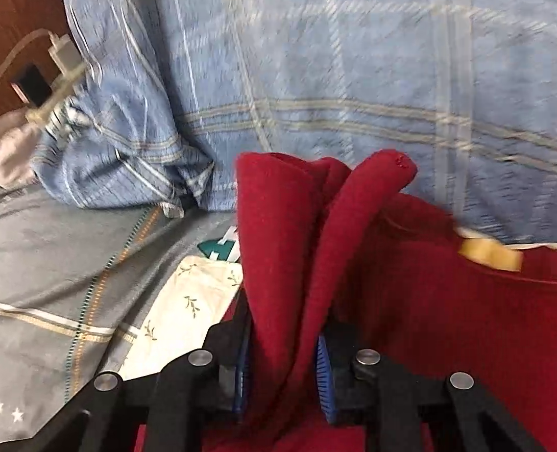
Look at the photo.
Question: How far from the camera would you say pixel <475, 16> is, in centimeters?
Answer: Estimated at 11.6 centimeters.

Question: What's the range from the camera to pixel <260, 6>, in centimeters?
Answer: It's 18.1 centimeters away.

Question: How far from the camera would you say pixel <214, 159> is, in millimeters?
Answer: Looks like 304 millimeters.

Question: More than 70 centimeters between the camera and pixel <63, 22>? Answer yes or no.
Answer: no

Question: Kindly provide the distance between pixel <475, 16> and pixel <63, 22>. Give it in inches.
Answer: My estimate is 19.7 inches.

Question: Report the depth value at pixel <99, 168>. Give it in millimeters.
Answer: Roughly 285 millimeters from the viewpoint.

